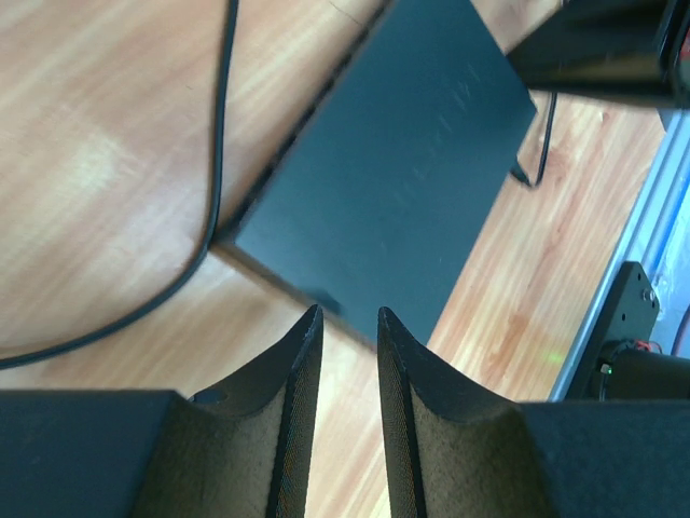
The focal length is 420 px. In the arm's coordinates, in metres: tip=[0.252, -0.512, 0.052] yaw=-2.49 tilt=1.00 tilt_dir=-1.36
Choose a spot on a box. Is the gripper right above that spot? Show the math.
Box: pixel (399, 162)
Going straight down, the gripper lands at: (331, 316)
Gap right in the image ≈ 0.031 m
Gap up in the image ≈ 0.062 m
Image right, in the arm's axes = (cos(yaw), sin(yaw)) = (cos(-2.49), sin(-2.49)) = (-0.795, -0.606)
Image up, in the arm's axes = (-sin(yaw), cos(yaw)) = (0.606, -0.795)
Move = gap right · image right + gap up · image up = 0.031 · (-0.795, -0.606) + 0.062 · (0.606, -0.795) = (0.013, -0.068) m
New position = tip + move = (0.252, -0.512) + (0.013, -0.068) = (0.265, -0.580) m
Distance to move = √(0.013² + (-0.068)²) = 0.069 m
Lined up (within 0.02 m)? 0.069 ≥ 0.02, so no
